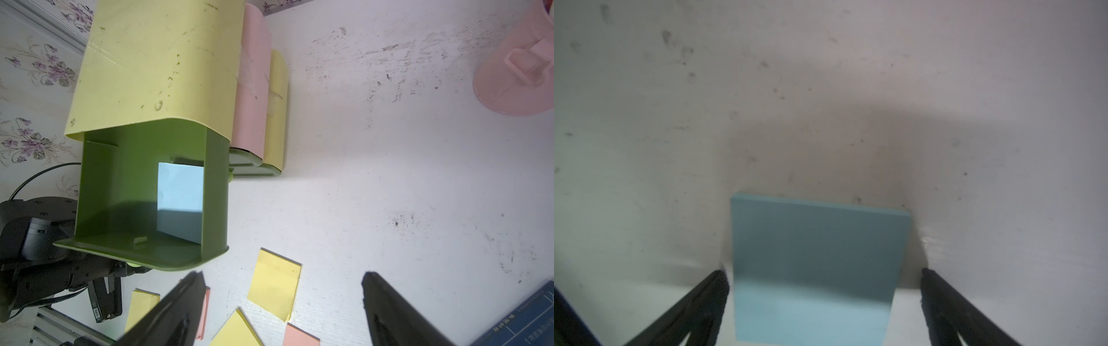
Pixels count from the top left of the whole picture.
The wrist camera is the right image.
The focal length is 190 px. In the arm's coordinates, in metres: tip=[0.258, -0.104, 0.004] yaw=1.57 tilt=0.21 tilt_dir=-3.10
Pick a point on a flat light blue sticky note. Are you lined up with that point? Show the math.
Flat light blue sticky note: pixel (818, 239)
Going straight down, the gripper lands at: (828, 280)
Offset right in the image ≈ -0.004 m
Offset up in the image ≈ 0.025 m
Image right, in the arm's axes = (cos(yaw), sin(yaw)) = (cos(1.57), sin(1.57)) = (0.001, 1.000)
Image up, in the arm's axes = (-sin(yaw), cos(yaw)) = (-1.000, 0.001)
Move = offset right * image right + offset up * image up = -0.004 * (0.001, 1.000) + 0.025 * (-1.000, 0.001) = (-0.025, -0.004) m
Target = tip + move = (0.258, -0.104) + (-0.025, -0.004) = (0.233, -0.108) m
Distance to move = sqrt((-0.025)^2 + (-0.004)^2) = 0.025 m
Lined up (within 0.02 m)? 0.025 >= 0.02, so no
